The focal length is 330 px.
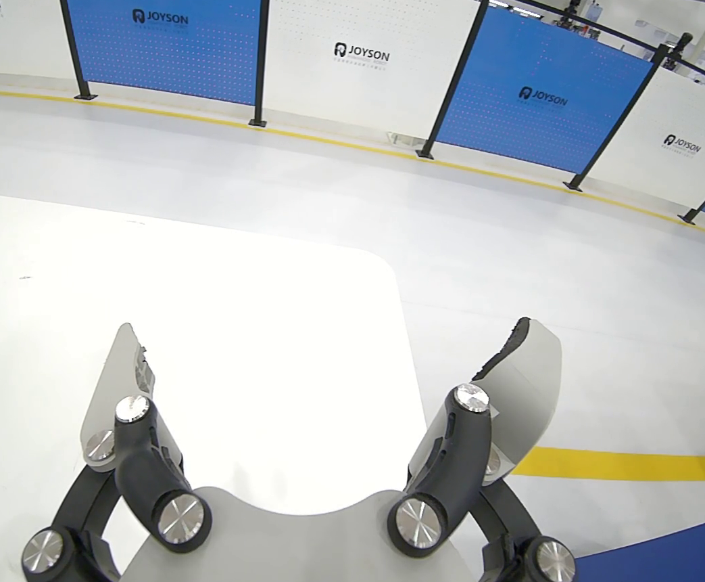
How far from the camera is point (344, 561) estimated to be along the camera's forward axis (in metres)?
0.052

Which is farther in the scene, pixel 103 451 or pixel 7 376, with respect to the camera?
pixel 7 376

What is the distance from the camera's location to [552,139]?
2834 mm

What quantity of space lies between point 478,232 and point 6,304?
222.0cm

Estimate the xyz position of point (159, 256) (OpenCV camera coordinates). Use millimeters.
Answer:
(-242, -43, 374)

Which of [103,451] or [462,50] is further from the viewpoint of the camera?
[462,50]

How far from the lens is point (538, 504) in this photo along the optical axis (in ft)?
3.624

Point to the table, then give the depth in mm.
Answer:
(35,277), 310 mm

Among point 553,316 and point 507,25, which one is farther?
point 507,25

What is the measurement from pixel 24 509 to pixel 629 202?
170.01 inches

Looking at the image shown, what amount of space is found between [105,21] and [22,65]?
87.3 centimetres

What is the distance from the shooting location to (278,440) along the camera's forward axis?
258mm

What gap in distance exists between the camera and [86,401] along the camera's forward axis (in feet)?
0.784

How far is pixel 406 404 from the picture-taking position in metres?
0.310

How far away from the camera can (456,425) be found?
0.083m

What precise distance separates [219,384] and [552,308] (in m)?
1.907

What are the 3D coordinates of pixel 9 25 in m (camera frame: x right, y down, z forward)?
(-2.533, -2.000, 1.920)

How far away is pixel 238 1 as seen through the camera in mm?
1997
